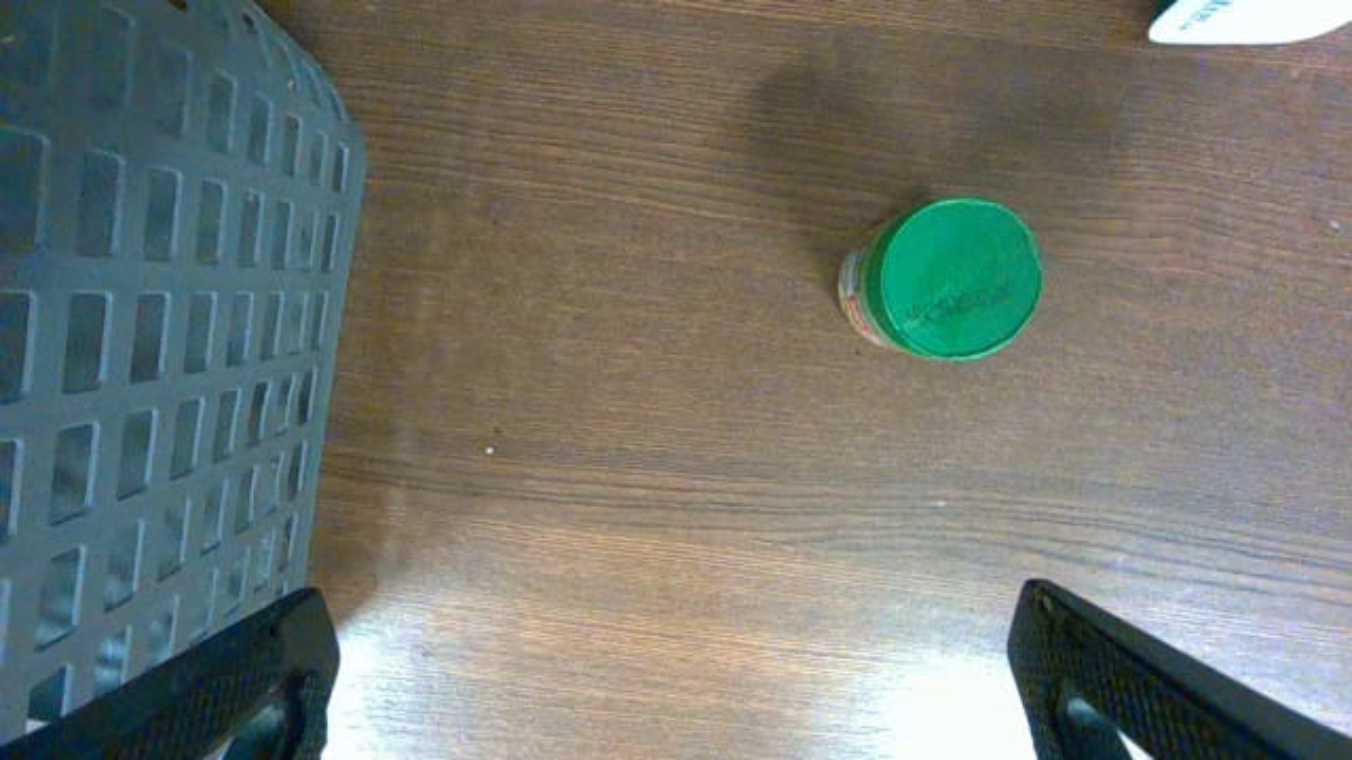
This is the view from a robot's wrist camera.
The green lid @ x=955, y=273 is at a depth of 0.277 metres.
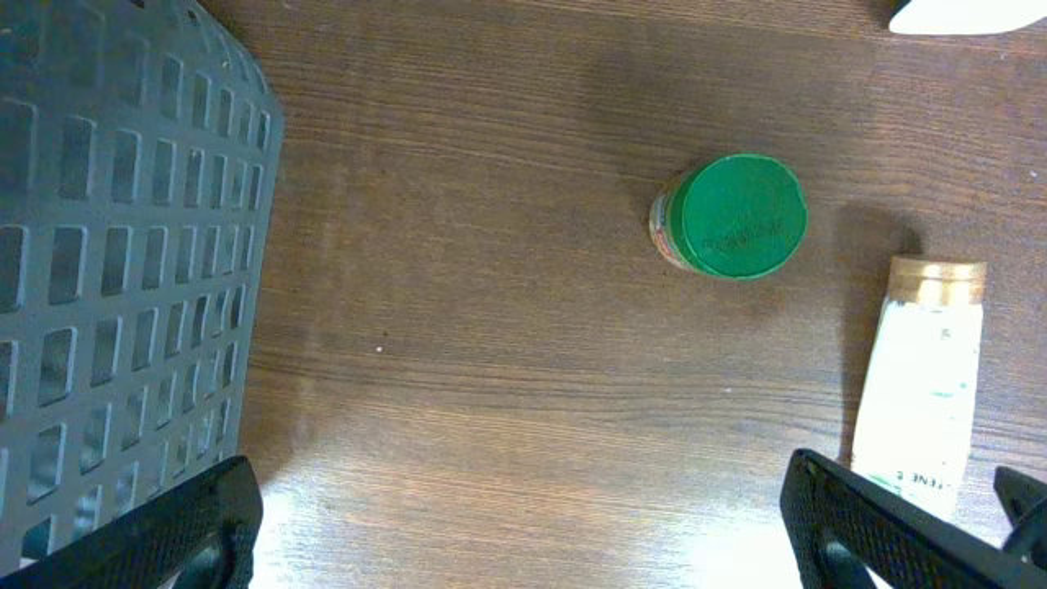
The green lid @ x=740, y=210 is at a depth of 0.277 metres.
